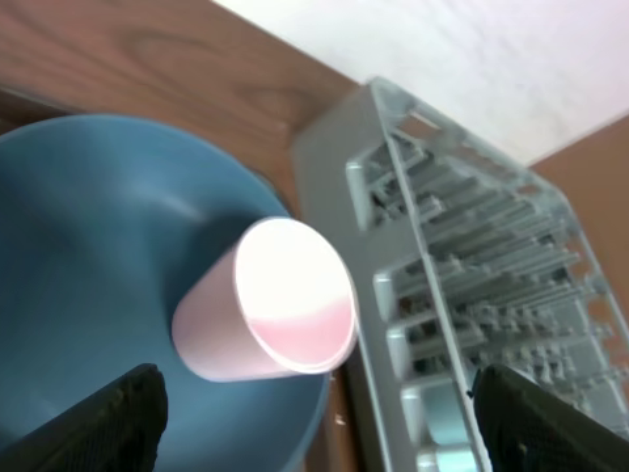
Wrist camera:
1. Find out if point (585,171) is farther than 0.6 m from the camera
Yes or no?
yes
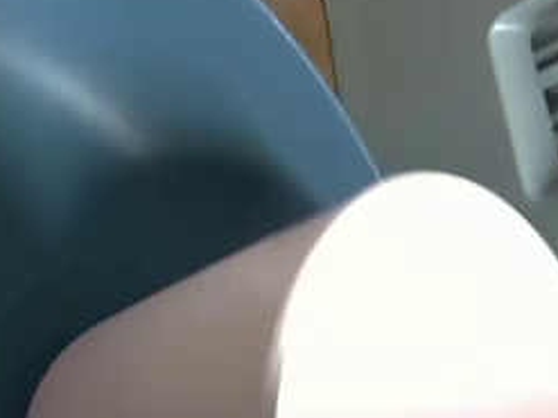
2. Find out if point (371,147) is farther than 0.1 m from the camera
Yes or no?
yes
